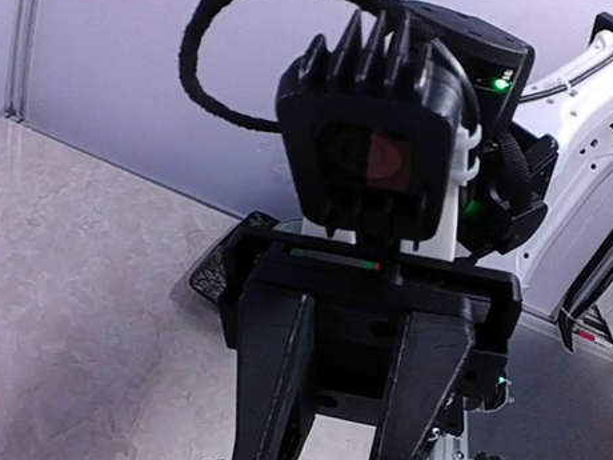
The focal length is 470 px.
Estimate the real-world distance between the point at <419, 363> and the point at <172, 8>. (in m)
~0.643 m
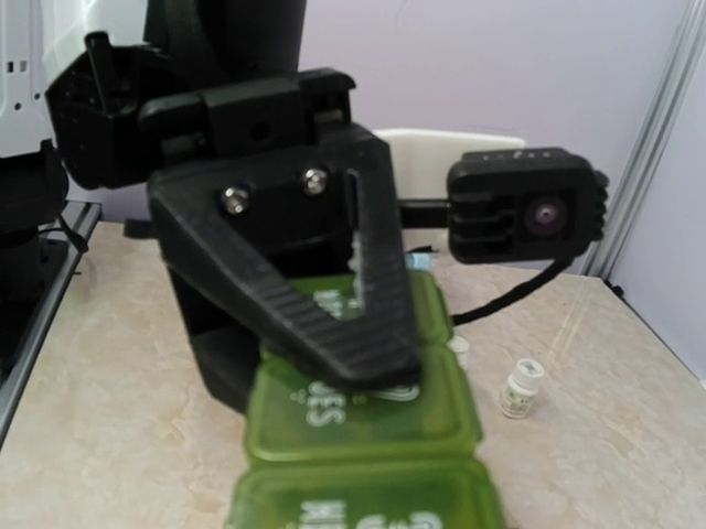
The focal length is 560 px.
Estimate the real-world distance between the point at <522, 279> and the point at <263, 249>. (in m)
~0.657 m
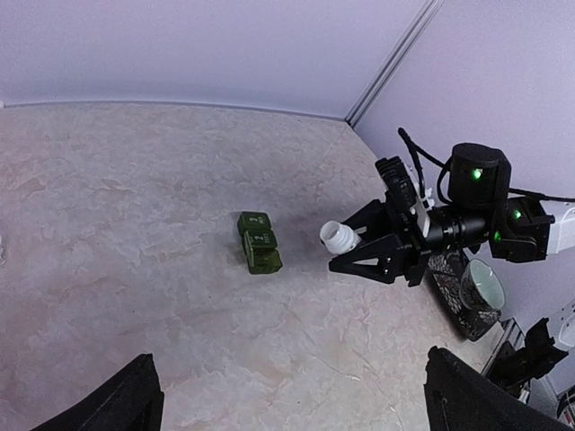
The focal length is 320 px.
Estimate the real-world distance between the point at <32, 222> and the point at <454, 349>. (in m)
~0.657 m
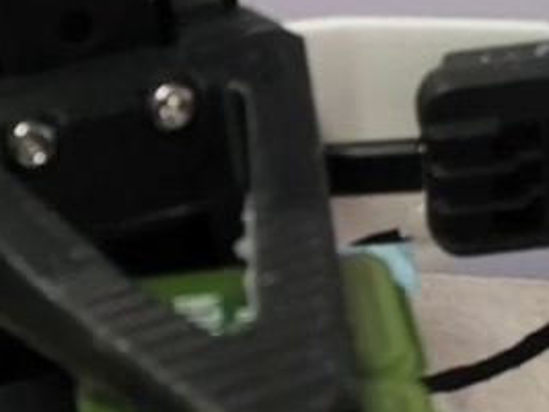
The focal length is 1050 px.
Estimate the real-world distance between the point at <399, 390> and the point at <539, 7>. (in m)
~0.680 m
